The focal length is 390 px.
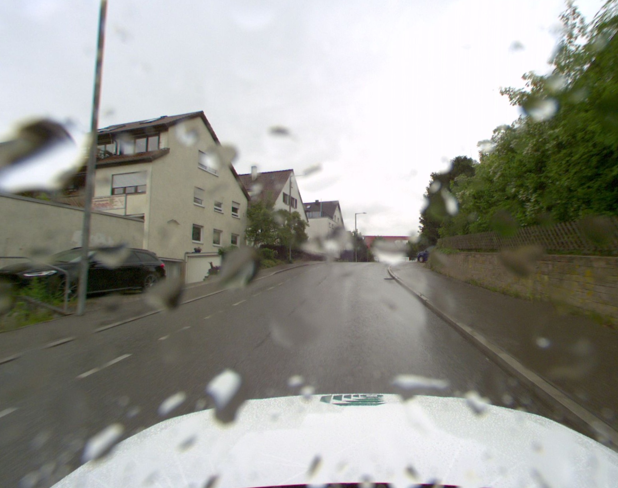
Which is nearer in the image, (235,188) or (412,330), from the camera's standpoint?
(412,330)

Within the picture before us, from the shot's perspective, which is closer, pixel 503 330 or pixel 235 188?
pixel 503 330

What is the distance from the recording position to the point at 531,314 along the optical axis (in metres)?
7.52

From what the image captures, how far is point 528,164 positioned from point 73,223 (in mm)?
14034

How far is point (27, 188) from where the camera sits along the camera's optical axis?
30124mm

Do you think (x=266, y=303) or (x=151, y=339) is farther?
(x=266, y=303)

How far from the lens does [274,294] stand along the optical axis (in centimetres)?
1327

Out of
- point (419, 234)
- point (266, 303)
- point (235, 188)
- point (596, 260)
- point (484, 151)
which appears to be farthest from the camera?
point (419, 234)

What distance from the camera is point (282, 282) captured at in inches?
687

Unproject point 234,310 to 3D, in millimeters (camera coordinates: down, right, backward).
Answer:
(1649, -1808, -9900)

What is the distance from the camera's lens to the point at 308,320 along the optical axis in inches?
332

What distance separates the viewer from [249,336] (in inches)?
273

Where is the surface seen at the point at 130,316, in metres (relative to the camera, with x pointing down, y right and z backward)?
(1.62, -3.94, -9.12)

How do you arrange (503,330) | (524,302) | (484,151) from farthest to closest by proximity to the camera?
1. (484,151)
2. (524,302)
3. (503,330)

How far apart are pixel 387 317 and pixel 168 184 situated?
20911mm

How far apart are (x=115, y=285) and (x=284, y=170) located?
3885 centimetres

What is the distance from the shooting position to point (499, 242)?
1158cm

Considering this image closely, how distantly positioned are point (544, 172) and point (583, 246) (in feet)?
6.96

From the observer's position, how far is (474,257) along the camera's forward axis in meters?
13.9

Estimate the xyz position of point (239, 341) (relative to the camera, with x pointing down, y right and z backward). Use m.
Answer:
(1.62, -1.14, -6.66)

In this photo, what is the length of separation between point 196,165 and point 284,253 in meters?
10.9

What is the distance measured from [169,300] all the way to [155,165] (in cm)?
1539

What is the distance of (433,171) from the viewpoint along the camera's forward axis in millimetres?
39064
